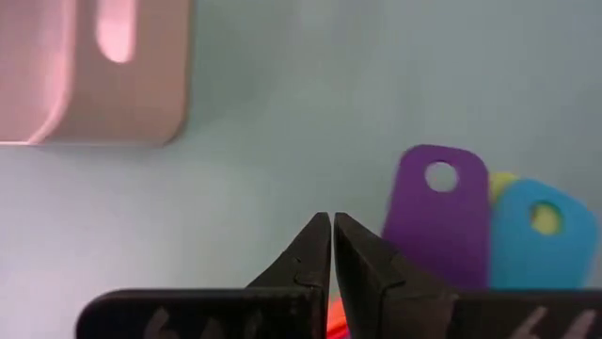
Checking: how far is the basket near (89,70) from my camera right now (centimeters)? I'd say 12.9cm.
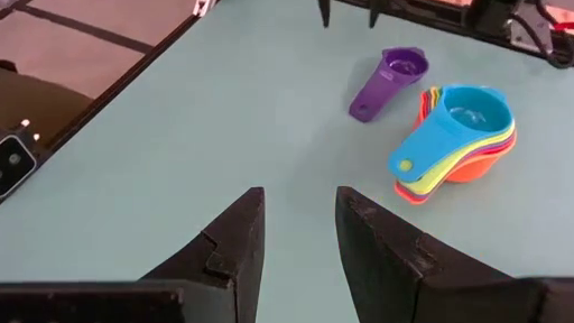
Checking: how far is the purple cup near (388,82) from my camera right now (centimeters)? I'd say 40.6cm.
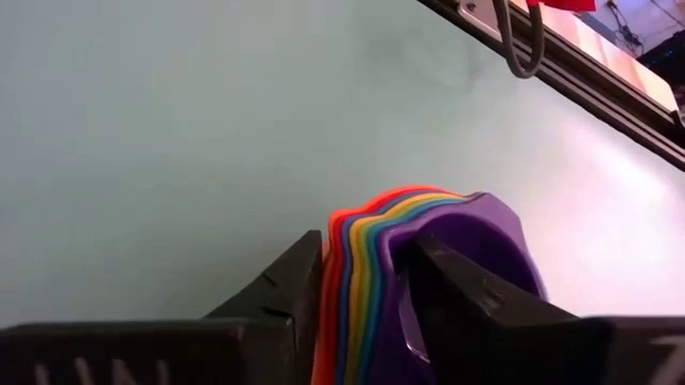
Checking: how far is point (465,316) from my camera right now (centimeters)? I'd say 6.8cm.
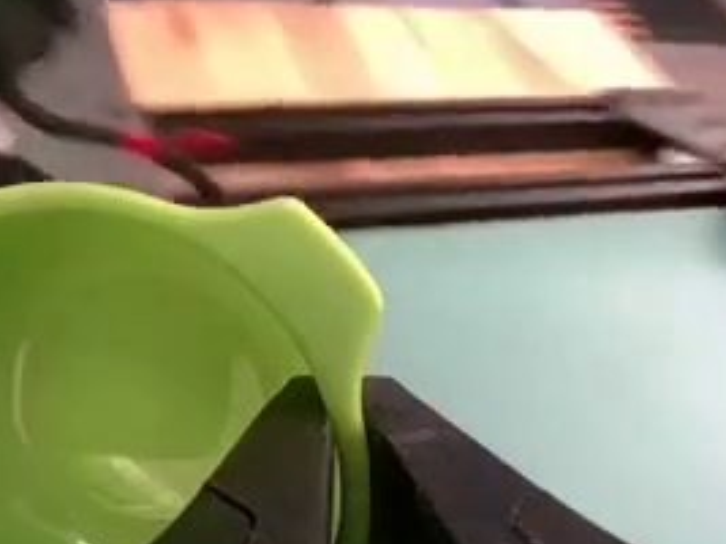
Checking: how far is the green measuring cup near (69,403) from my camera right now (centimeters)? I'd say 11.9cm.
